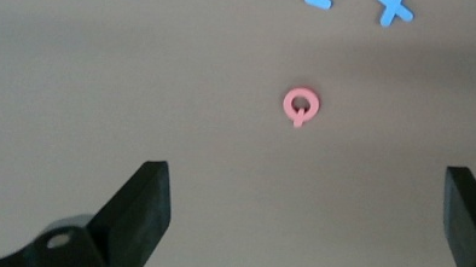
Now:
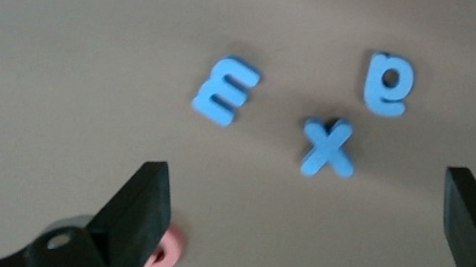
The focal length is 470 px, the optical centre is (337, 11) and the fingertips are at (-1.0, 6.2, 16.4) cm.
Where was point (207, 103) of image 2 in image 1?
out of view
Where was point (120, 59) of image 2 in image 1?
out of view
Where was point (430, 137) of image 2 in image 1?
out of view
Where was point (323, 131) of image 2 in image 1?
out of view
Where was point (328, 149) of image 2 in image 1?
[393, 6]
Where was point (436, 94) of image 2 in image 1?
out of view
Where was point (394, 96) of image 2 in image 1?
out of view
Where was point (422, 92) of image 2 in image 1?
out of view
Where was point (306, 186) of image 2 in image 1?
[386, 35]
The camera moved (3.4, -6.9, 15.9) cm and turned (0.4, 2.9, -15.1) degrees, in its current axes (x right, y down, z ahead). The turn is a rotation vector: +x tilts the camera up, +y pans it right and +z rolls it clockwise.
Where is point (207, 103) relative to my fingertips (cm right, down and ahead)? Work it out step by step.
Same point in image 1: out of view, so can't triangulate
Depth ≈ 25.8 cm
Right of the camera = (x - centre x) · depth / focal length = (207 - 337) · 25.8 / 470 = -7.1 cm
Down from the camera = (y - centre y) · depth / focal length = (103 - 11) · 25.8 / 470 = 5.1 cm
Offset = (right, down, depth) - fingertips = (-7.1, 5.1, 25.8) - (-1.0, 6.2, 16.4) = (-6.1, -1.1, 9.4) cm
Would closing now pinch that exact spot? no
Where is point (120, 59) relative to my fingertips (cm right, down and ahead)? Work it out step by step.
Same point in image 1: out of view, so can't triangulate
Depth ≈ 26.1 cm
Right of the camera = (x - centre x) · depth / focal length = (120 - 337) · 26.1 / 470 = -12.1 cm
Down from the camera = (y - centre y) · depth / focal length = (59 - 11) · 26.1 / 470 = 2.7 cm
Offset = (right, down, depth) - fingertips = (-12.1, 2.7, 26.1) - (-1.0, 6.2, 16.4) = (-11.1, -3.5, 9.7) cm
Would closing now pinch that exact spot? no
